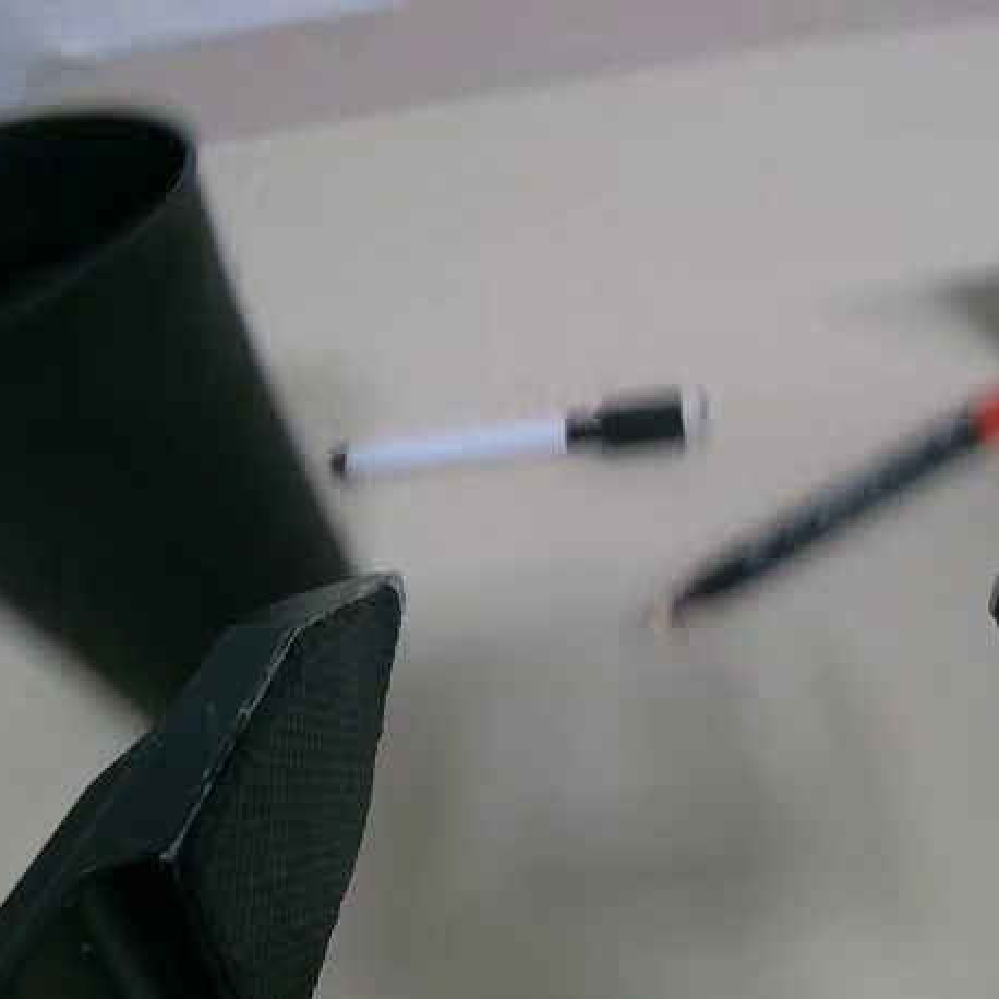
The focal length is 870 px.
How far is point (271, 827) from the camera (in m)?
0.067
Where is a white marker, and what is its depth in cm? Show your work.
Position in the image: (666, 415)
Endpoints: (333, 451), (706, 413)
Size in pixels = √((706 − 333)² + (451 − 413)²) = 375 px
True size ≈ 10.9 cm
Depth = focal length × true size ÷ size in pixels = 870 × 10.9 ÷ 375 = 25.3 cm
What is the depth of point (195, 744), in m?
0.063
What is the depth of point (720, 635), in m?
0.201
